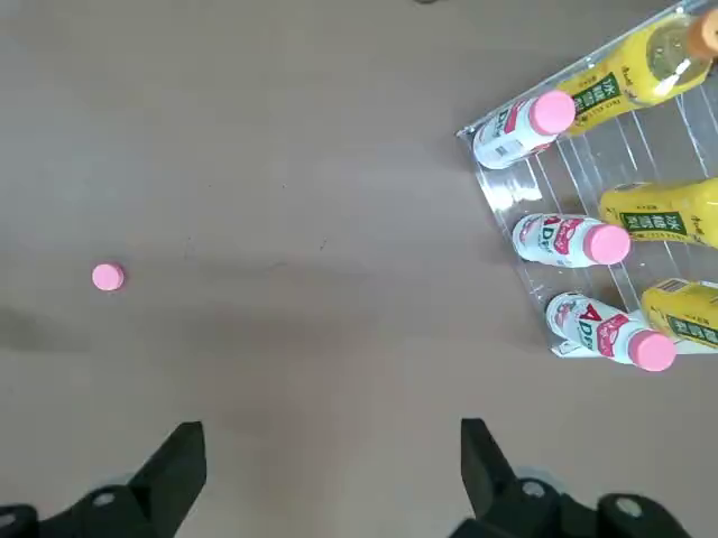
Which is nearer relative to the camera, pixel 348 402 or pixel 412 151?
pixel 412 151

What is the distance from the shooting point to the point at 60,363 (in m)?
0.65

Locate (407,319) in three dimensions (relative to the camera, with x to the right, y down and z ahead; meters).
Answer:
(0.069, 0.071, 0.629)

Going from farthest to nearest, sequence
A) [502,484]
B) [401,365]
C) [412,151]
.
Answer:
[401,365] > [412,151] > [502,484]

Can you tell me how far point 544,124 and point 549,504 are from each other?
0.39 meters

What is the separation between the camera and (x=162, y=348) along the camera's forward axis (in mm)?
640

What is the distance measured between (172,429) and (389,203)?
47.1cm

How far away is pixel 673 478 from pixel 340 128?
718mm

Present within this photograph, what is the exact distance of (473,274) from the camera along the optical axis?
0.62 metres

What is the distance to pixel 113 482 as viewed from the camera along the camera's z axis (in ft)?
2.19

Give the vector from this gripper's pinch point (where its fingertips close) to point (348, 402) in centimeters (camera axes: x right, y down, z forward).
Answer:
(-0.9, 14.2, 49.1)

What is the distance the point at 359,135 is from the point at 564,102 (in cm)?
27.8

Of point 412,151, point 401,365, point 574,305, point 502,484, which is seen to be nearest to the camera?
point 502,484

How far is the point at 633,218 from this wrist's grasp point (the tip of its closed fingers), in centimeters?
43.6

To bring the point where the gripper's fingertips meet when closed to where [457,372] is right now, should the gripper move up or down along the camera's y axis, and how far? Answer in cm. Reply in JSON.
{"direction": "down", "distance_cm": 9.5}

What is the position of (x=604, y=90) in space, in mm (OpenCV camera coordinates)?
(221, -164, 391)

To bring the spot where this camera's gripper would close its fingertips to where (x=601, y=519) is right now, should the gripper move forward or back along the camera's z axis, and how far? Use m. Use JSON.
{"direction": "back", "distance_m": 0.065}

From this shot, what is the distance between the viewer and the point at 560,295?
59.8cm

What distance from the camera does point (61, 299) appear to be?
24.92 inches

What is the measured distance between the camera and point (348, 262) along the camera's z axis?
2.034 feet

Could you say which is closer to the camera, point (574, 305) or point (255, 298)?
point (574, 305)

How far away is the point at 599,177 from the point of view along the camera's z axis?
1.939 ft

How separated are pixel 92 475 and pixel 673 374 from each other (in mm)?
891

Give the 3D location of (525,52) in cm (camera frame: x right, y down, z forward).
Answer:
(22.3, -29.5, 58.1)

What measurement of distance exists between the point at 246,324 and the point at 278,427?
16.5 centimetres

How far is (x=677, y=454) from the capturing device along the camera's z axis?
648 mm

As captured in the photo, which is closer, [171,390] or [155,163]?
[155,163]
